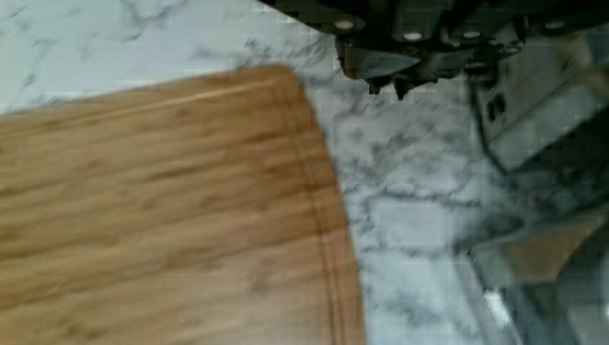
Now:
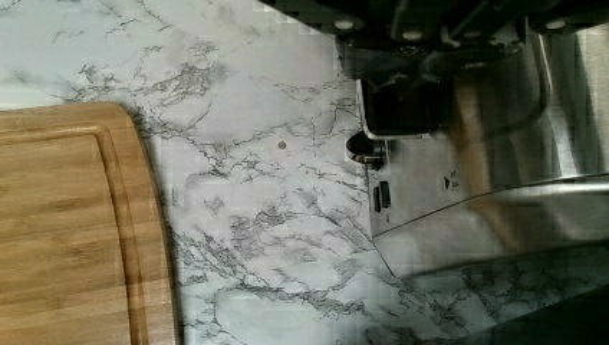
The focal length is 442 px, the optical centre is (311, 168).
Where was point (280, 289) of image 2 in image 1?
[414, 194]
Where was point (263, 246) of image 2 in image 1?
[396, 163]
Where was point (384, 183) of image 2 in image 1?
[498, 95]
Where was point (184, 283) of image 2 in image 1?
[343, 193]
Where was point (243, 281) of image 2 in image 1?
[385, 189]
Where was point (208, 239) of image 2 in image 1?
[355, 161]
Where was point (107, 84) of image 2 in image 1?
[266, 52]
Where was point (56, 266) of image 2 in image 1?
[258, 181]
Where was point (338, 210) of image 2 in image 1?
[450, 133]
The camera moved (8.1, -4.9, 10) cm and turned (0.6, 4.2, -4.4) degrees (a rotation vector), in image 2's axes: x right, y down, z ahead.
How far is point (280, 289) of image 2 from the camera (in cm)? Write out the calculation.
Same point in image 1: (414, 194)
Lens distortion: small
With the camera's turn undone = (414, 194) rotated by (-0.6, -4.2, 4.4) degrees = (378, 205)
Disparity in x = 378 - 280 = 98 px
Pixels from centre = 378 - 311 = 67 px
Depth = (focal length · move right - pixels from centre · move ahead) / disparity = (442 · 8.1 - 67 · 10) / 98 = (3580.2 - 670) / 98 = 2910.2 / 98 = 29.7 cm
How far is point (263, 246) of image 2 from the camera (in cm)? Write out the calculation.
Same point in image 1: (396, 163)
Lens distortion: small
With the camera's turn undone = (396, 163) rotated by (-0.6, -4.2, 4.4) degrees = (363, 173)
Disparity in x = 363 - 263 = 100 px
Pixels from centre = 363 - 311 = 52 px
Depth = (focal length · move right - pixels from centre · move ahead) / disparity = (442 · 8.1 - 52 · 10) / 100 = (3580.2 - 520) / 100 = 3060.2 / 100 = 30.6 cm
